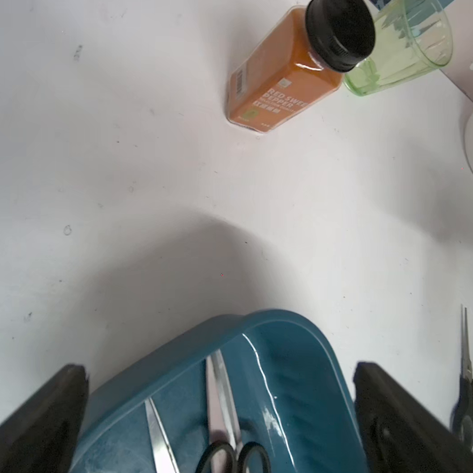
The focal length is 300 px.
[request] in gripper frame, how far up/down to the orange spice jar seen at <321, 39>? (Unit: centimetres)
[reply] 8.9 cm up.
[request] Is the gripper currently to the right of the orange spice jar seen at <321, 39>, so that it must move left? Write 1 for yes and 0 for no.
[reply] 0
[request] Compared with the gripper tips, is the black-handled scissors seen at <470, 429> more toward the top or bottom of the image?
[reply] Bottom.
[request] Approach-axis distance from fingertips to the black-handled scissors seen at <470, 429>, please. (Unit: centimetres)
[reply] 12.6 cm.
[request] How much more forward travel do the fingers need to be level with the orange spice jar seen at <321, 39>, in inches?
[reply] 4.9 in.
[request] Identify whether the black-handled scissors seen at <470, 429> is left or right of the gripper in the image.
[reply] Right.
